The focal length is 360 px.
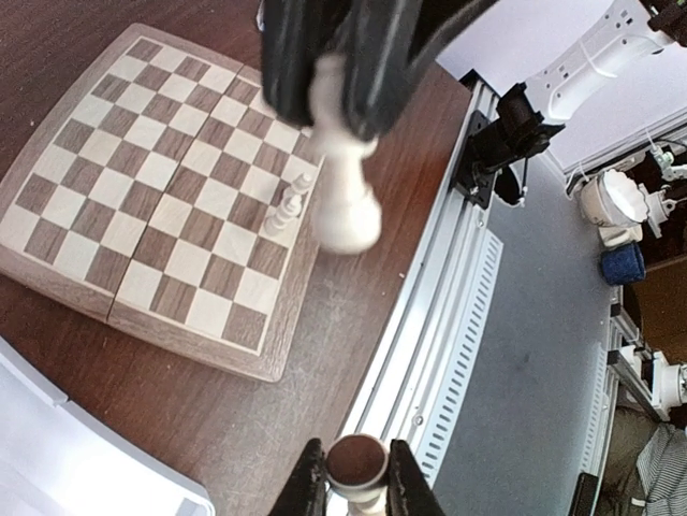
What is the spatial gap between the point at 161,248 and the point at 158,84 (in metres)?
0.167

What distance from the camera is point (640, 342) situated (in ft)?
2.150

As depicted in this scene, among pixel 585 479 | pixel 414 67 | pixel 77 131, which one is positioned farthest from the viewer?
pixel 585 479

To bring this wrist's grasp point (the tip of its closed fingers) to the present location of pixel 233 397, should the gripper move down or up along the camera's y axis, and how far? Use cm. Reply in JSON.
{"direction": "down", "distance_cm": 5.2}

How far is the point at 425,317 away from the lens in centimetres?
38.8

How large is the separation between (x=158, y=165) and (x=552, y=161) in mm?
719

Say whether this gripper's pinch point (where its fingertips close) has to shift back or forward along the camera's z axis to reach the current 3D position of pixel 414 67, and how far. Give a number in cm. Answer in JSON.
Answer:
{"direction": "back", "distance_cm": 2.4}

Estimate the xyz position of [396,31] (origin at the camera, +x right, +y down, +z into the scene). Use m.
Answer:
(0.007, -0.041, 0.053)

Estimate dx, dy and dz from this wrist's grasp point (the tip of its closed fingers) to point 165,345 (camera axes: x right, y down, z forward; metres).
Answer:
(-0.138, 0.003, 0.144)

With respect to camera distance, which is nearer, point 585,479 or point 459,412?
point 459,412

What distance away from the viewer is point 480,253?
18.08 inches

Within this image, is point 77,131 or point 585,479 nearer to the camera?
point 77,131

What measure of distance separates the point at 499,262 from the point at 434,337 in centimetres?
16.7

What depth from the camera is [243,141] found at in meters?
0.311

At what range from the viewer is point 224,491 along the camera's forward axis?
9.65 inches

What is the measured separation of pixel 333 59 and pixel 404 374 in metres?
0.333

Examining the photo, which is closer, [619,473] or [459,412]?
[459,412]

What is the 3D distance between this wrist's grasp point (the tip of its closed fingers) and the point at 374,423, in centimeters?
25.2

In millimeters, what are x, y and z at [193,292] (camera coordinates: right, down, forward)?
(-122, 19, 257)

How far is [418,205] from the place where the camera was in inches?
16.93

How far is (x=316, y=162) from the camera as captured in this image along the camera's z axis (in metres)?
0.344

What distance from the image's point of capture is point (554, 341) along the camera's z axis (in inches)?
19.63

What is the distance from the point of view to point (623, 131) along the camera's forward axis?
545mm

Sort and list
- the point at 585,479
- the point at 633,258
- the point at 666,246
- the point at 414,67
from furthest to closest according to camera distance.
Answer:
the point at 666,246, the point at 633,258, the point at 585,479, the point at 414,67

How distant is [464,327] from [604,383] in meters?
0.421

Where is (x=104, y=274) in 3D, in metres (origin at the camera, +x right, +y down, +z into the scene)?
(-0.185, 0.005, 0.225)

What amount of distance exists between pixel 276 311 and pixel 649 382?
921mm
